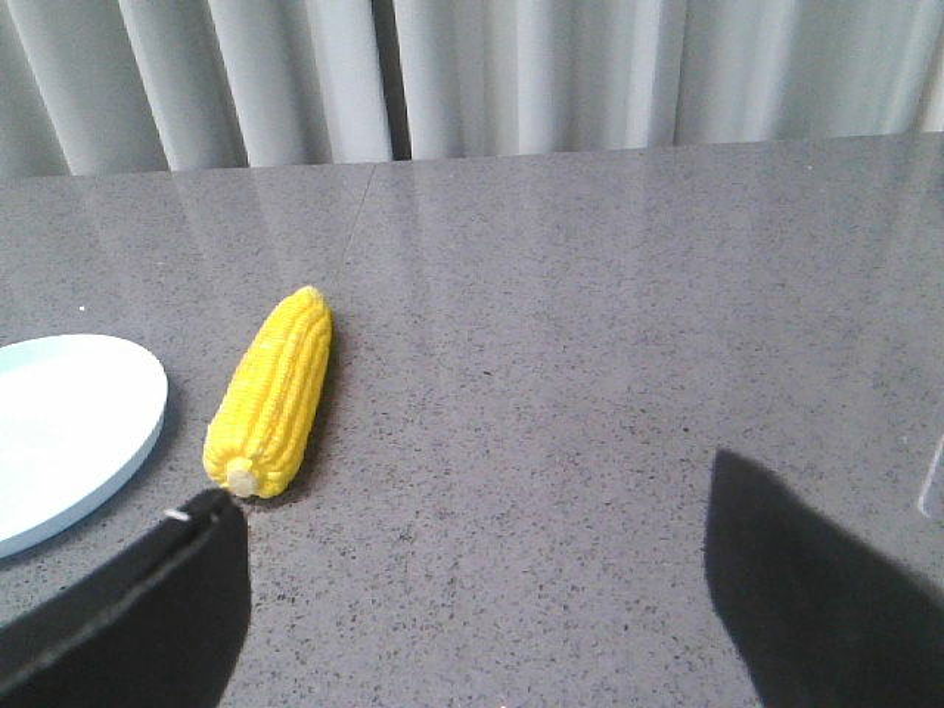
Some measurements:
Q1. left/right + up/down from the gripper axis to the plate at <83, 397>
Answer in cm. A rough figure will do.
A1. 25 centimetres left, 13 centimetres down.

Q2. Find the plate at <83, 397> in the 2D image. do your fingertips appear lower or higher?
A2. Lower.

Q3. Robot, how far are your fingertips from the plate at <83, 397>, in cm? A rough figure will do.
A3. About 43 centimetres.

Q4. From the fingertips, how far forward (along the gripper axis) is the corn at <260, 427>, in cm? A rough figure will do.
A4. About 23 centimetres.

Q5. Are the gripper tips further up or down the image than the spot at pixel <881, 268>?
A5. Down.

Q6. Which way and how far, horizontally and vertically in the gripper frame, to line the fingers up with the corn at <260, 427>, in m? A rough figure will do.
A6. 0.11 metres left, 0.10 metres down.

